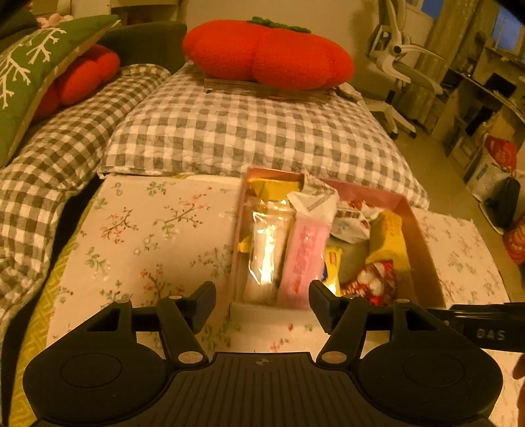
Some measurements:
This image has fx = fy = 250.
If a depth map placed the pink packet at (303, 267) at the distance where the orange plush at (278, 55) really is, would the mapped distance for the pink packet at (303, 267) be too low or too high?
too high
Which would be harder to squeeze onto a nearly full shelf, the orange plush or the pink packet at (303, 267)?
the orange plush
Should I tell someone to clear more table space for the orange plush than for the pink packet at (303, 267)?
yes
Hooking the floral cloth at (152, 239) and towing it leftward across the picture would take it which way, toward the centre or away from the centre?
away from the centre
